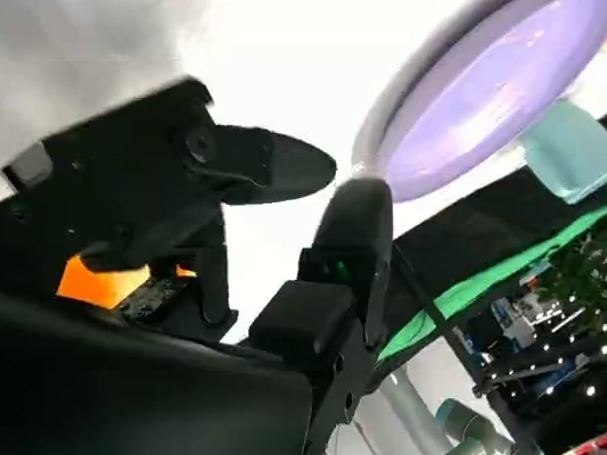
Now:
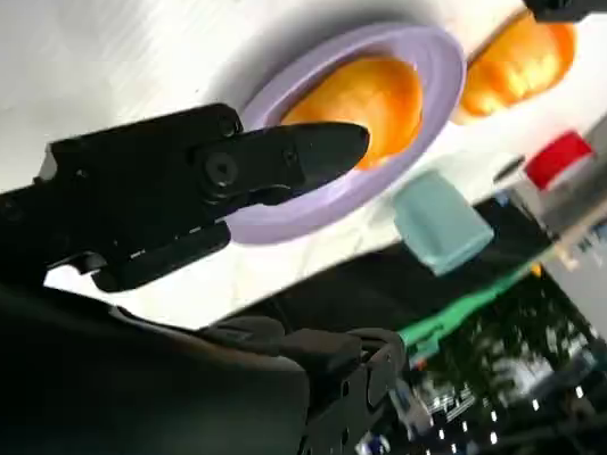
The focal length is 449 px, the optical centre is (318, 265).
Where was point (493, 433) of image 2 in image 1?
[605, 346]
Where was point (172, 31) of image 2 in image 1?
[367, 48]
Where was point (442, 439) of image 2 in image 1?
[547, 352]
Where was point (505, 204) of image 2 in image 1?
out of view
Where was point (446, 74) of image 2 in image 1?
[600, 14]
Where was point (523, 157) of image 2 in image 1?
out of view
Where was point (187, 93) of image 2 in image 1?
[368, 91]
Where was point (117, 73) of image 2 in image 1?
[322, 91]
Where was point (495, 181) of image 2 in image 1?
out of view
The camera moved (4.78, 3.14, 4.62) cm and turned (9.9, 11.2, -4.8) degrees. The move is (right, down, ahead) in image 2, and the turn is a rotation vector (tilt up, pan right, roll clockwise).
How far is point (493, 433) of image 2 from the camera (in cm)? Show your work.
Match in image 1: (605, 346)
Lens distortion: small
Without the rotation = (605, 346) rotated by (-9.9, -11.2, 4.8) degrees = (494, 437)
Shift in y = 437 - 433 = 4 px, too small to triangulate
Depth by eye ≈ 431.4 cm
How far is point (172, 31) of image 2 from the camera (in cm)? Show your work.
Match in image 1: (367, 48)
Lens distortion: small
Without the rotation = (367, 48) rotated by (-9.9, -11.2, 4.8) degrees = (292, 139)
Shift in x = 292 - 172 = 120 px
Pixels from centre = 292 - 318 = -26 px
Depth = (focal length * move right - pixels from centre * move ahead) / shift = (449 * 4.78 - (-26) * 4.62) / 120 = (2146.22 - (-120.12)) / 120 = 2266.34 / 120 = 18.9 cm
